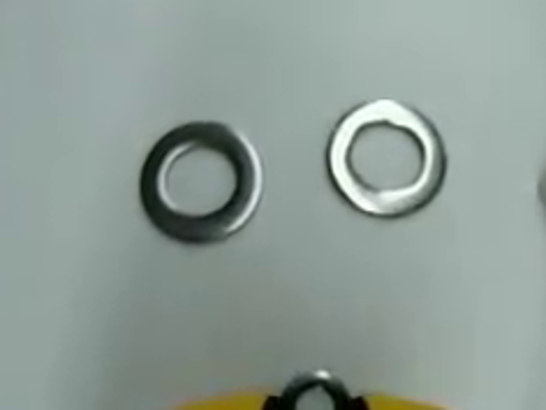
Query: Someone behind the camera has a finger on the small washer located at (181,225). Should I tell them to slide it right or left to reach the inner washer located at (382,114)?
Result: right
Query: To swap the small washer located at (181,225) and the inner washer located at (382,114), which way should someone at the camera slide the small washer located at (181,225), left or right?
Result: right
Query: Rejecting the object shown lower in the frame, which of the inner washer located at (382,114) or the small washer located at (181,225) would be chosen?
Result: the inner washer
